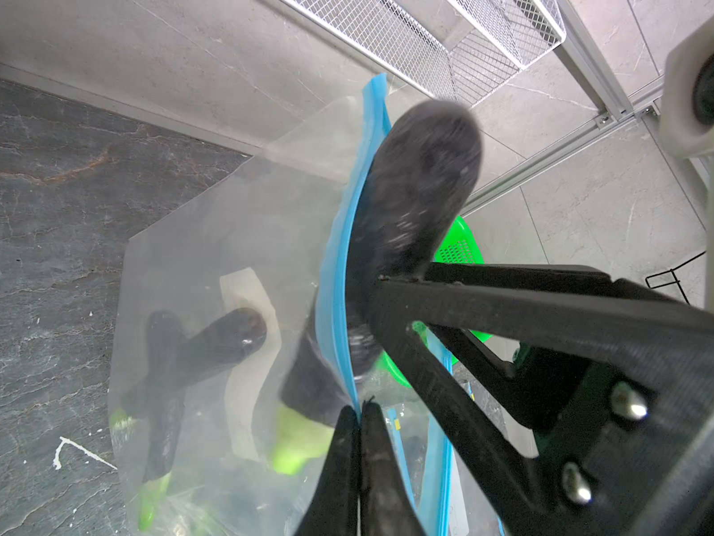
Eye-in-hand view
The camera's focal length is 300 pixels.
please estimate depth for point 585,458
6.8 centimetres
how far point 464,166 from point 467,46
40.7 centimetres
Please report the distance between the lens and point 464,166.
9.9 centimetres
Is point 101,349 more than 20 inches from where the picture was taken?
no
